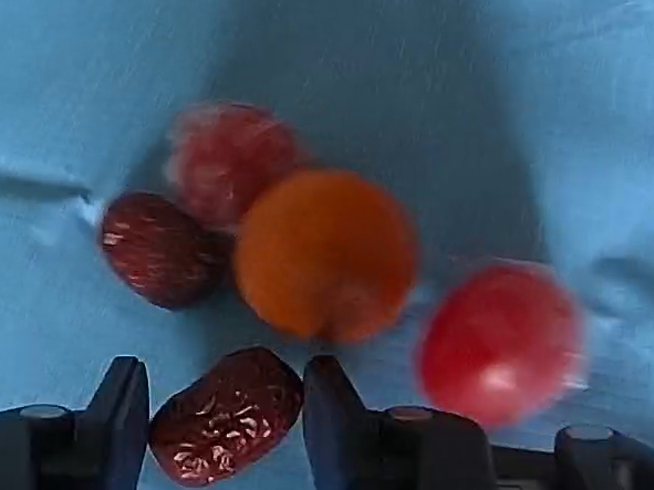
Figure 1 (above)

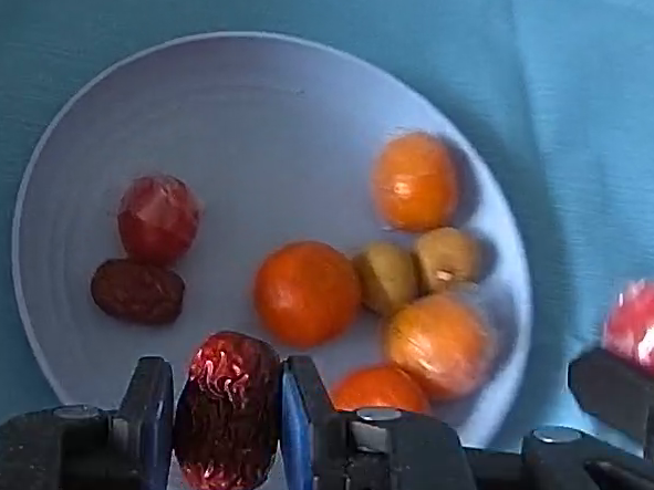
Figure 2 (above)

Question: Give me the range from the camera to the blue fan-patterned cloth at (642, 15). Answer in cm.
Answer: 44.3 cm

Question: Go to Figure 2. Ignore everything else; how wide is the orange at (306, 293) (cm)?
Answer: 3.8 cm

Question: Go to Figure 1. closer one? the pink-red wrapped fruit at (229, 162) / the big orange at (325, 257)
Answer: The big orange

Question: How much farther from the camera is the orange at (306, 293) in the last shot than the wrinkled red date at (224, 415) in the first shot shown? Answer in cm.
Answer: 14.2 cm

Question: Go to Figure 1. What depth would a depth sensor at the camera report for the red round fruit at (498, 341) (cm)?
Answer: 13.4 cm

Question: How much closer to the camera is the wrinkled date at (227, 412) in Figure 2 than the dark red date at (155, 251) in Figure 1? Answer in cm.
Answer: 3.8 cm

